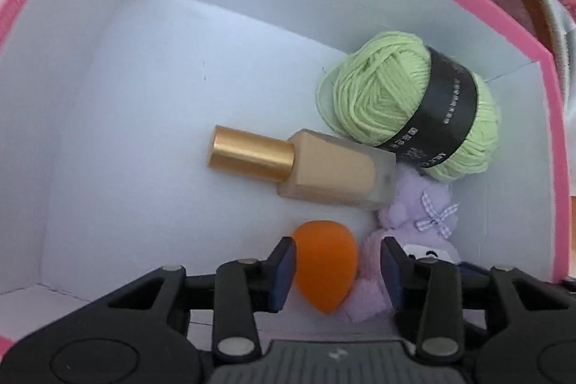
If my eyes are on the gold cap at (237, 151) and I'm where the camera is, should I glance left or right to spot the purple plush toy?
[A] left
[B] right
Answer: B
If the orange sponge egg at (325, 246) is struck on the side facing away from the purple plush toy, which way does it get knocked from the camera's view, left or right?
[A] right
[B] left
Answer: A
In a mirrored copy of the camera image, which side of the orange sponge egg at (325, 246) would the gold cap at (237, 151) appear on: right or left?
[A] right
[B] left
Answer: A
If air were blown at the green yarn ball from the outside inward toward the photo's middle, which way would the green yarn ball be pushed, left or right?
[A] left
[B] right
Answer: A
